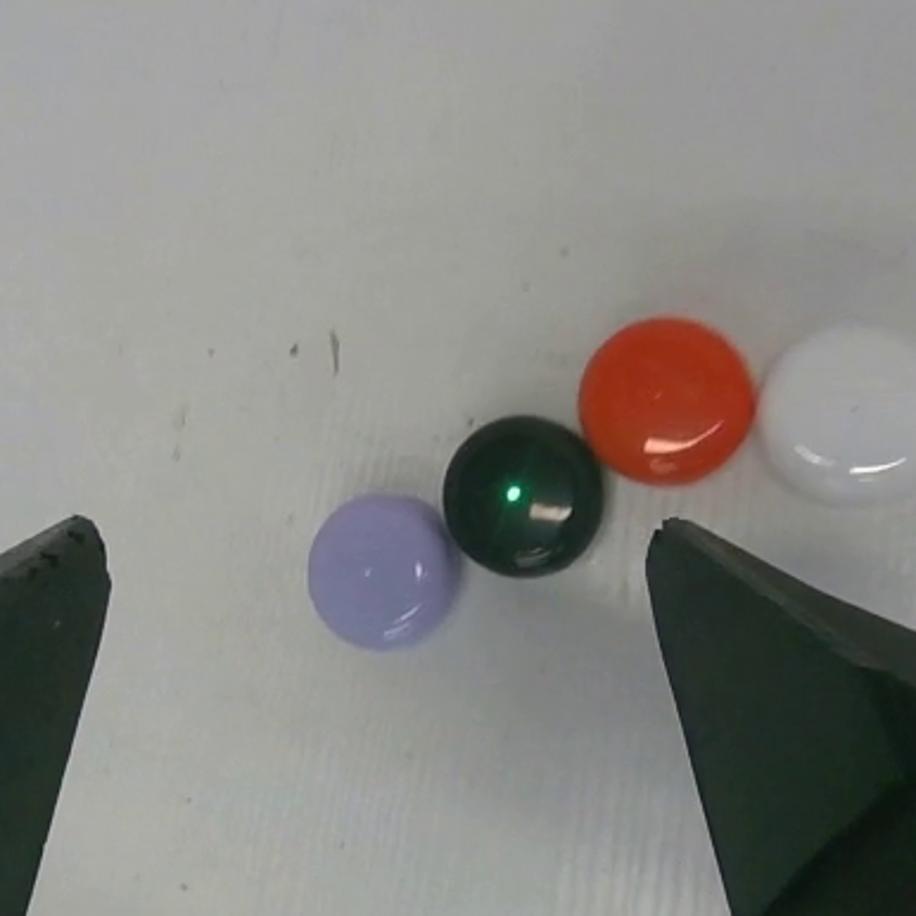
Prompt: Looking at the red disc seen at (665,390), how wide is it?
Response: 4.8 cm

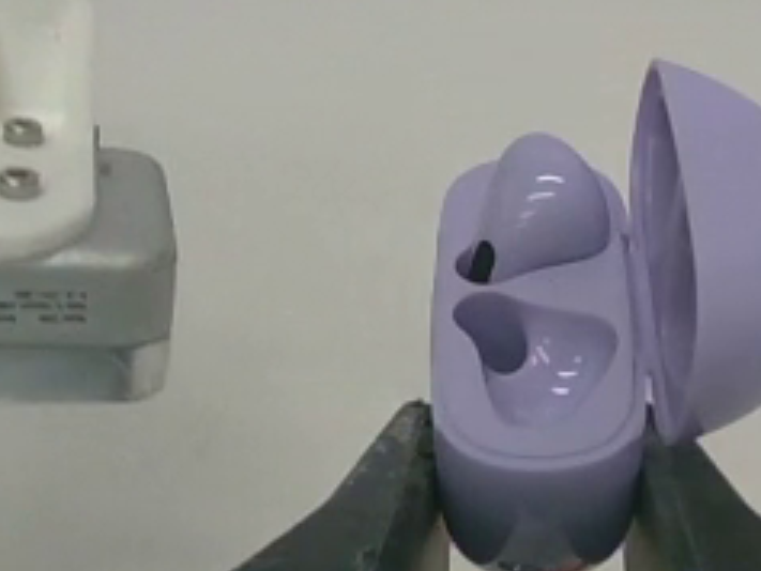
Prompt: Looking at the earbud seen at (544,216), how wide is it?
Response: 1.4 cm

